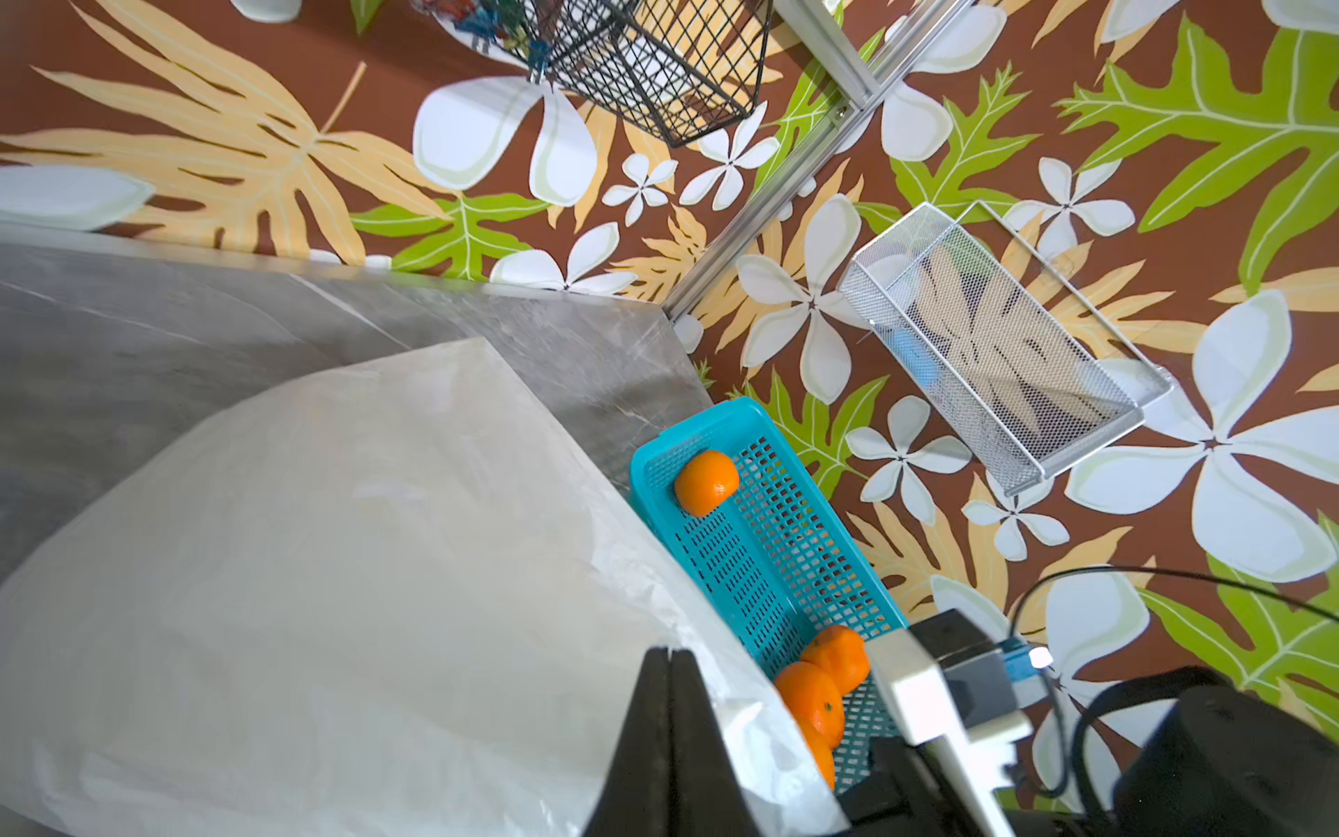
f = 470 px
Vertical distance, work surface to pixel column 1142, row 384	39.8 cm.
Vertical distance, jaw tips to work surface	28.1 cm.
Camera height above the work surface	36.3 cm.
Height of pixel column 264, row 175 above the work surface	5.8 cm.
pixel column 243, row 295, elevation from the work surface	0.0 cm.
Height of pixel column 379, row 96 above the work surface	14.8 cm.
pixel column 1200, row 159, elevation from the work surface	53.1 cm.
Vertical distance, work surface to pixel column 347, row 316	0.0 cm.
